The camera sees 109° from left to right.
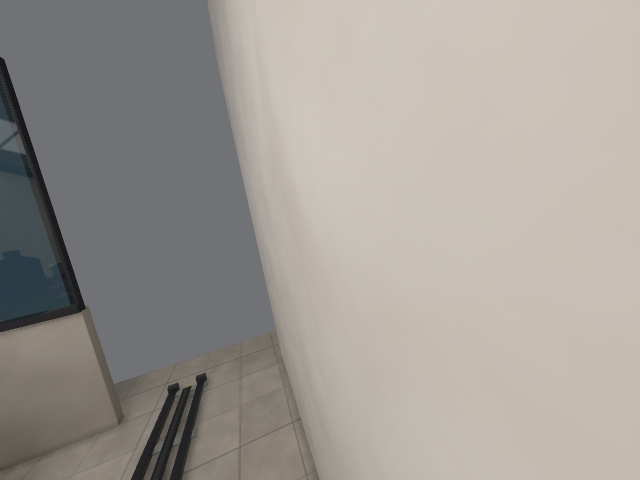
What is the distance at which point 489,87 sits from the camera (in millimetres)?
72

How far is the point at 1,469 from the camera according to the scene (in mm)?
1374

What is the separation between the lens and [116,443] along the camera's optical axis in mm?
1418

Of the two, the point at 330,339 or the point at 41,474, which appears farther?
the point at 41,474

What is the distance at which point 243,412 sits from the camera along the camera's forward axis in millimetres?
1474

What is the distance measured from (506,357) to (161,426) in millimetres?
2077

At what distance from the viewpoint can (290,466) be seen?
1104mm

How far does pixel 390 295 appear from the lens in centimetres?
15.1

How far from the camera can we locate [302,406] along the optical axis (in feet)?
3.441

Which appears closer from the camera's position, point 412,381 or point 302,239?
point 412,381

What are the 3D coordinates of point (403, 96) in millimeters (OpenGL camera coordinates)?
(38, 66, -105)

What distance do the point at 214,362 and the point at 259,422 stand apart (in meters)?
0.937

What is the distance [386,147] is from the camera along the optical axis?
123mm

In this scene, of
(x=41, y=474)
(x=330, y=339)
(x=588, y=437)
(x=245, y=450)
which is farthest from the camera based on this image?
(x=41, y=474)

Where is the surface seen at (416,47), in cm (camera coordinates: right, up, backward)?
(3.9, 7.8, -9.3)

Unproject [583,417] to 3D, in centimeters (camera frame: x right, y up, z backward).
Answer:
(7.7, -5.2, -6.7)

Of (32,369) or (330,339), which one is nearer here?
(330,339)

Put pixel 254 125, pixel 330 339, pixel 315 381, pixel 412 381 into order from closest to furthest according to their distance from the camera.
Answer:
1. pixel 412 381
2. pixel 330 339
3. pixel 315 381
4. pixel 254 125

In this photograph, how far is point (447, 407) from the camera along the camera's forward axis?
122 mm

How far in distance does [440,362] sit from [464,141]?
4.20 inches

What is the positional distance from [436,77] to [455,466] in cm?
19.3

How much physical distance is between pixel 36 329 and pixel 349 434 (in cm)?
207.4

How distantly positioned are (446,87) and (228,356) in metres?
2.535
